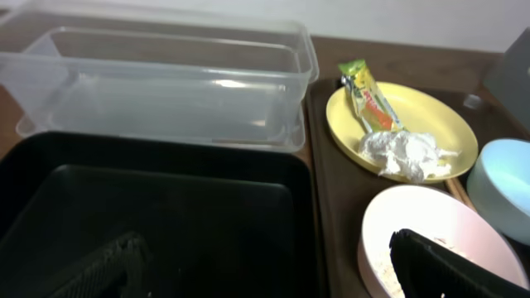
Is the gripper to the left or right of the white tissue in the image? left
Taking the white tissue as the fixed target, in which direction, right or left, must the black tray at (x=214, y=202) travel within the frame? right
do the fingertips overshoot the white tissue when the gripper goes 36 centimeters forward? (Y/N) Y
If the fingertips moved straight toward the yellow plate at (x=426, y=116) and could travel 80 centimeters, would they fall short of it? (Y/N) N
